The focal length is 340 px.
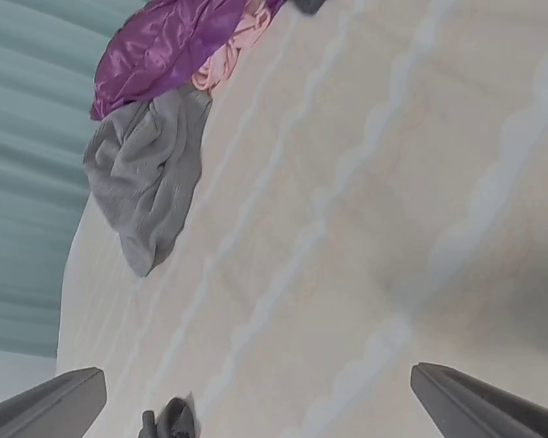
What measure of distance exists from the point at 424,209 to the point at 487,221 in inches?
1.16

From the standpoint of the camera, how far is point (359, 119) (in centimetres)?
18.9

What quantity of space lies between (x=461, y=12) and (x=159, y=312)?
14.55 inches

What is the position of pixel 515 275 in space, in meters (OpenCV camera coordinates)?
(0.088, 0.021, 0.107)

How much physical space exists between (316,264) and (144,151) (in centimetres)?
24.1

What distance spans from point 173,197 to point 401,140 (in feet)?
0.818

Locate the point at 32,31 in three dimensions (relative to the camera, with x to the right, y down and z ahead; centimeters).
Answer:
(-99.3, -77.7, 107.2)

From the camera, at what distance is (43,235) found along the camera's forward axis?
164.5 centimetres

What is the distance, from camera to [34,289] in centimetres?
183.7

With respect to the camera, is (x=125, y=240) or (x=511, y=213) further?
(x=125, y=240)

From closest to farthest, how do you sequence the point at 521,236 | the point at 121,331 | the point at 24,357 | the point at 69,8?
the point at 521,236
the point at 121,331
the point at 69,8
the point at 24,357

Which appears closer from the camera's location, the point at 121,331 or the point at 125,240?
the point at 125,240

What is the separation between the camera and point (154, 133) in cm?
34.8

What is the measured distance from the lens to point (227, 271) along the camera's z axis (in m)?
0.262

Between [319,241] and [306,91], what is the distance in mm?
115

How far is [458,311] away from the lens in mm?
121

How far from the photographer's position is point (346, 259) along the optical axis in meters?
0.173

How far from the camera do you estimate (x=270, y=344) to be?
0.202 meters

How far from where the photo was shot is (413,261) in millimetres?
142

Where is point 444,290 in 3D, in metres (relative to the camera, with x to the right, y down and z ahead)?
(0.069, 0.029, 0.128)

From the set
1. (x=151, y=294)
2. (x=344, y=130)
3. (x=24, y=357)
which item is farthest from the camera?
(x=24, y=357)

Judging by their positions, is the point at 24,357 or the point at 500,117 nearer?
the point at 500,117

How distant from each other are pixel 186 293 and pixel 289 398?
6.47 inches
